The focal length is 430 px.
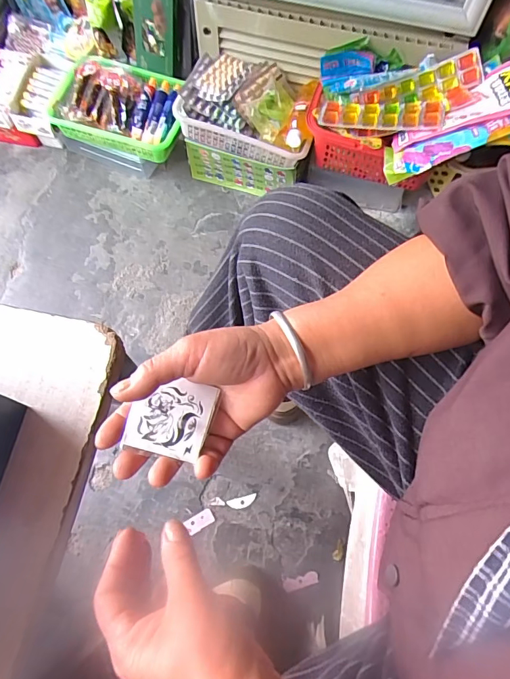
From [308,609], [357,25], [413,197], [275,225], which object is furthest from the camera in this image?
[413,197]

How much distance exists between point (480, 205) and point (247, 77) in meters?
0.718

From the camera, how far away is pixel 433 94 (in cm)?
76.3

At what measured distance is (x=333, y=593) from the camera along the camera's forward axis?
0.685 metres

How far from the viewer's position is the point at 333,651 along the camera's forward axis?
1.250ft

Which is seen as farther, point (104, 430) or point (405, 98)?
point (405, 98)

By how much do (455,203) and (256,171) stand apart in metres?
0.661

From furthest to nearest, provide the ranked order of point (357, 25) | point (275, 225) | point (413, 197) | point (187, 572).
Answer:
point (413, 197), point (357, 25), point (275, 225), point (187, 572)

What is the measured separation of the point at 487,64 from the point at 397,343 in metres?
0.715

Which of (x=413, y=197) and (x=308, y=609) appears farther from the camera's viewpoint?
(x=413, y=197)

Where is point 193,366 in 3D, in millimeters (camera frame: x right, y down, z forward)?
(-41, 18, 286)

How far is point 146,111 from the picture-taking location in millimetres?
877

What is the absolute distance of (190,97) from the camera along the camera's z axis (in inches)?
32.68

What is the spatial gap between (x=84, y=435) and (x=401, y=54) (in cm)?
84.0

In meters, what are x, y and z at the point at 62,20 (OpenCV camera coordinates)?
(-0.429, -0.712, 0.955)

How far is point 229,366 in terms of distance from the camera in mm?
288

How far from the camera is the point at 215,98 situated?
832 millimetres

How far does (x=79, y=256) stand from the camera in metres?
0.899

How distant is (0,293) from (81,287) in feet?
0.531

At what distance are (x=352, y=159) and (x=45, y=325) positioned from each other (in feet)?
2.162

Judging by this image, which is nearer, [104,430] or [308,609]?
[104,430]

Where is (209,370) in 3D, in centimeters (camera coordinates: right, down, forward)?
(-3.0, 2.1, 28.7)

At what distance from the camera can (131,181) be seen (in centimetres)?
96.8
